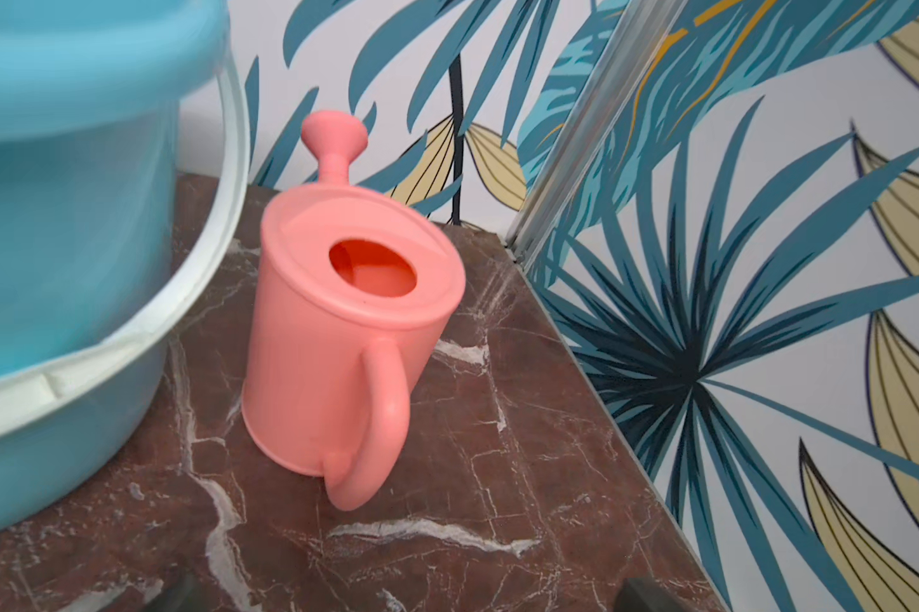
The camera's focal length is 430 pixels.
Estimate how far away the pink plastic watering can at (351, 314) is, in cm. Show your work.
Real span ≈ 8.1 cm
Endpoints: (258, 277), (434, 347)
Apparent span = √((434 − 258)² + (347 − 277)²) = 189 px
Distance from the camera = focal length × real span / apparent span = 430 × 8.1 / 189 = 18.4 cm
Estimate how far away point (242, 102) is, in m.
0.173
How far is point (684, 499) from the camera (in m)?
0.380
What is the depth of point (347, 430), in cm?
21.2
